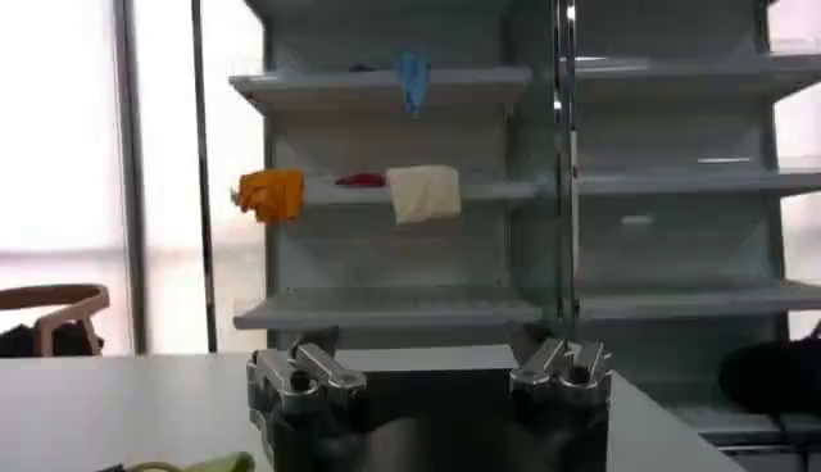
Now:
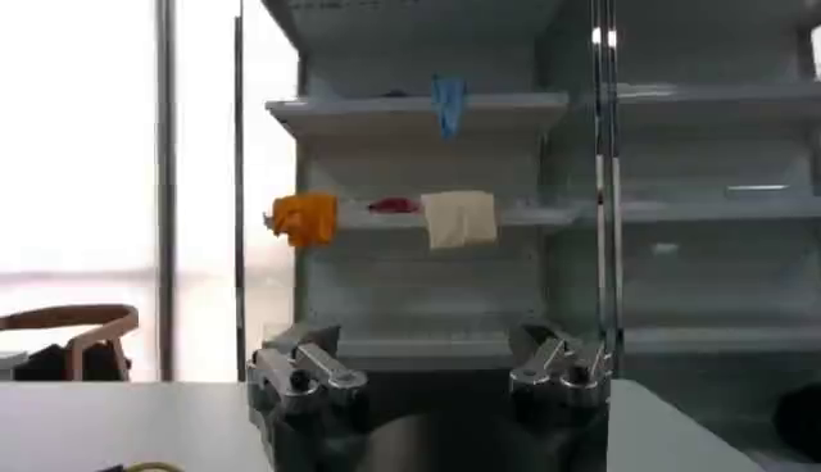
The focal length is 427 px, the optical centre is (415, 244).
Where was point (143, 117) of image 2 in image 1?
[102, 90]
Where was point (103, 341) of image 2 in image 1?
[72, 321]
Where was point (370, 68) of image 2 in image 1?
[336, 40]
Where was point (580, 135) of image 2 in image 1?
[542, 110]
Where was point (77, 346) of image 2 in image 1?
[46, 327]
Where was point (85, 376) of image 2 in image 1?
[55, 356]
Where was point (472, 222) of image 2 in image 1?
[437, 197]
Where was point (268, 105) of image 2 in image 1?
[232, 80]
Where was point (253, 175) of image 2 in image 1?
[221, 150]
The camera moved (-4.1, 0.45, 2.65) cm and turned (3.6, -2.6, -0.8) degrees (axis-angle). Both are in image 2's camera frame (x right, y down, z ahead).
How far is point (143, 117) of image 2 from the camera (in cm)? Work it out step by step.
Match in image 1: (102, 90)
Lens distortion: small
With the camera's turn undone = (102, 90) rotated by (-3.6, 2.6, 0.8) degrees = (139, 120)
Parallax in x = 139 - 143 = -4 px, too small to triangulate
Estimated depth ≈ 190.2 cm
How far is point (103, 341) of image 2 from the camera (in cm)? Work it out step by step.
Match in image 1: (72, 321)
Lens distortion: small
With the camera's turn undone = (72, 321) rotated by (-3.6, 2.6, 0.8) degrees = (98, 341)
Parallax in x = 98 - 103 = -5 px, too small to triangulate
Estimated depth ≈ 156.4 cm
